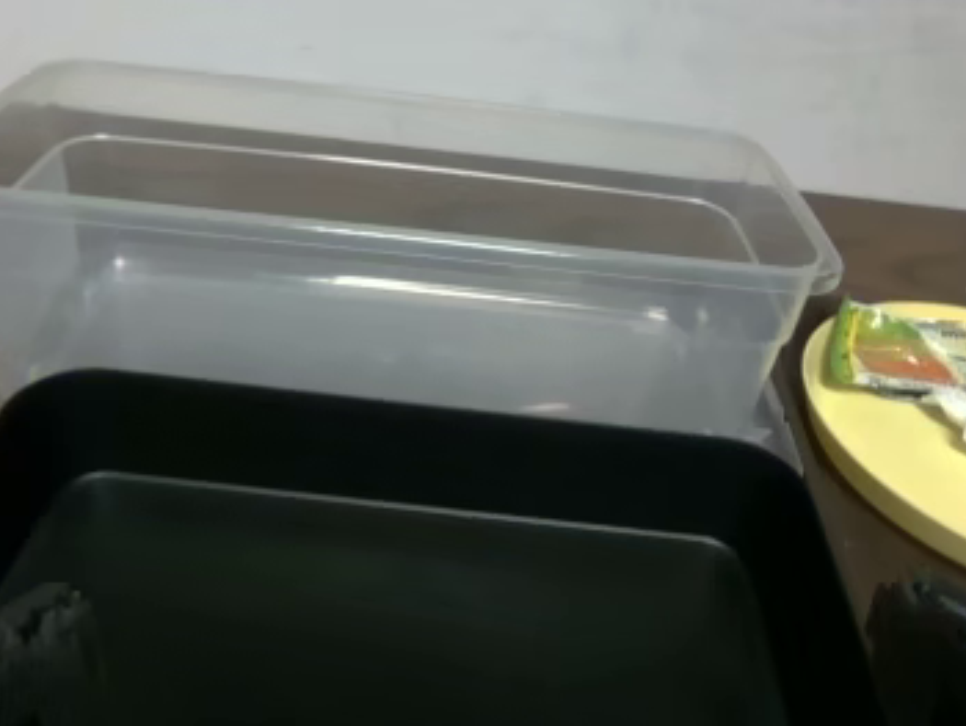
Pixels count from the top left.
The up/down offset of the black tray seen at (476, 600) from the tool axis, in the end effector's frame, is 14.5 cm down.
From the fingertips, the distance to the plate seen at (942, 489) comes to 33.3 cm.
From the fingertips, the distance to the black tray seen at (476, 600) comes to 21.1 cm.
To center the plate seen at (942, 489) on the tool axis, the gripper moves 19.0 cm right and 15.6 cm down.
